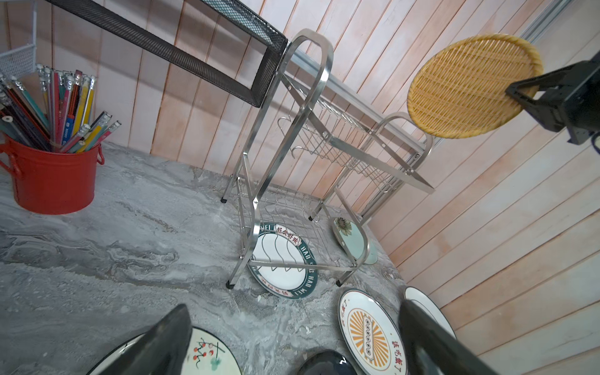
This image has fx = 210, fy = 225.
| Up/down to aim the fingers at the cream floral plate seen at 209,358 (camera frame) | down |
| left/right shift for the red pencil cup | 13.6 inches left |
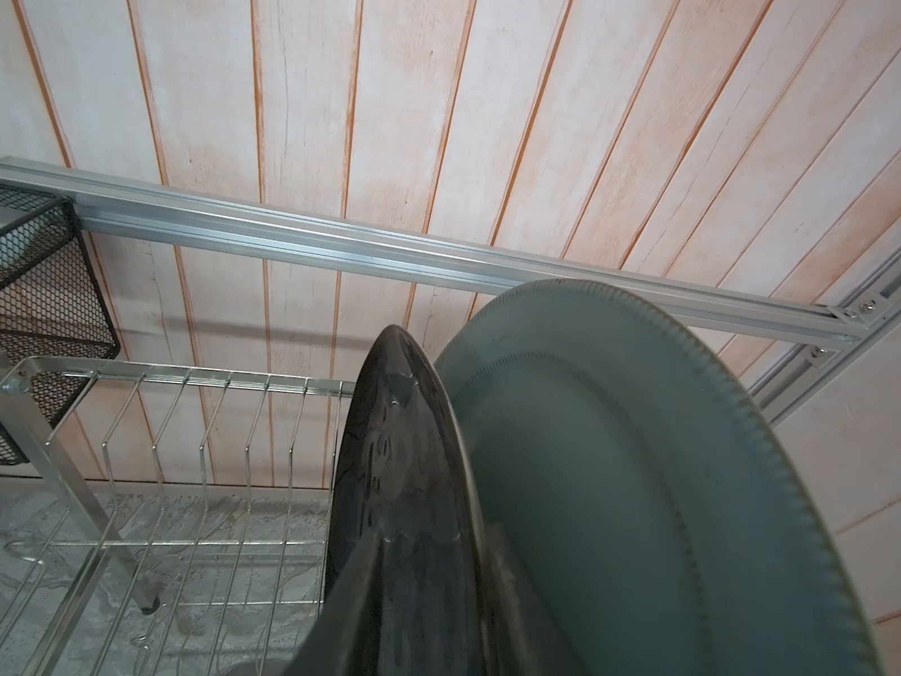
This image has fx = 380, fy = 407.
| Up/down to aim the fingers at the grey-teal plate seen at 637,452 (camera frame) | up |
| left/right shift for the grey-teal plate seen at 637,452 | 2.4 inches right |
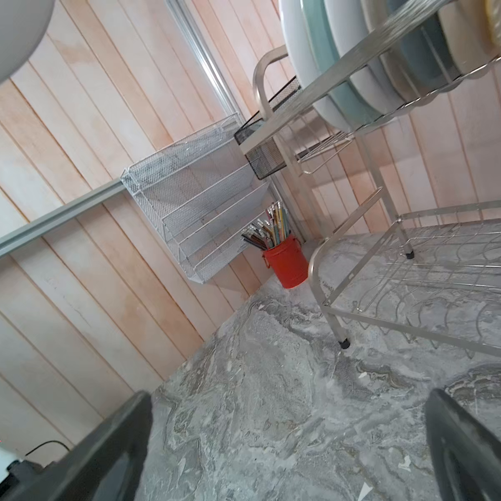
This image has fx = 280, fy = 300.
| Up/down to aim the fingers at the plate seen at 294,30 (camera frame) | up |
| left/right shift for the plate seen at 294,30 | 0.4 inches right |
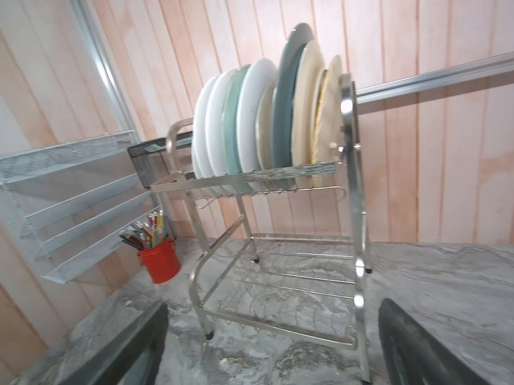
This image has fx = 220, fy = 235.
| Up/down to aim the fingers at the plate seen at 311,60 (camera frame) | up |
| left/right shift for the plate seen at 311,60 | 2.1 inches right |
